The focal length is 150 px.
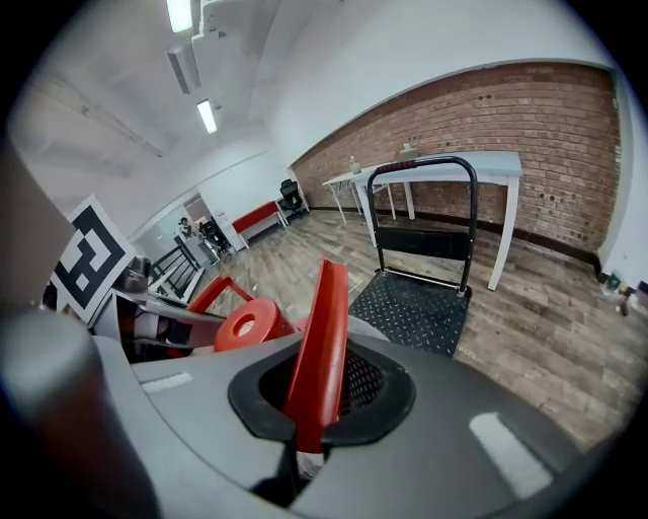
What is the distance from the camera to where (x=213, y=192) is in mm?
3286

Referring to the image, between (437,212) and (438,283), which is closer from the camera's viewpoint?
(438,283)

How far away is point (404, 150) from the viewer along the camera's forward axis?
120.4 cm

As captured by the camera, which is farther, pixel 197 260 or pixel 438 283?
pixel 197 260

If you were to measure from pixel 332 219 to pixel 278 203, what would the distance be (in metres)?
1.87

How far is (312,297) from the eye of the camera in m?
1.32

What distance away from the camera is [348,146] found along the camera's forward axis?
6.475ft

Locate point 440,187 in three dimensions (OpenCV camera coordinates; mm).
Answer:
(1181, -705, 1266)

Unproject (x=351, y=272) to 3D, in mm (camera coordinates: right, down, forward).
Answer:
(238, 158, 1399)

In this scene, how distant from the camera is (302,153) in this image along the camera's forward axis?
2865 millimetres

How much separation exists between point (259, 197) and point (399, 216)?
11.997 ft

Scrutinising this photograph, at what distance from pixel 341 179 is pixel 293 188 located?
2.25 m

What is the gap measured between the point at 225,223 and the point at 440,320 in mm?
4500

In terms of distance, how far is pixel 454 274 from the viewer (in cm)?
91.3

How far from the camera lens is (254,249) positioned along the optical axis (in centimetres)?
322.3

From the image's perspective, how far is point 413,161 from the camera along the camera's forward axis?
0.52 m

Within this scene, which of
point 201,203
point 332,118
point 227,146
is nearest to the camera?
point 332,118

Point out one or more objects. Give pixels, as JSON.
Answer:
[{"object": "brick wall", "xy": [485, 132]}]
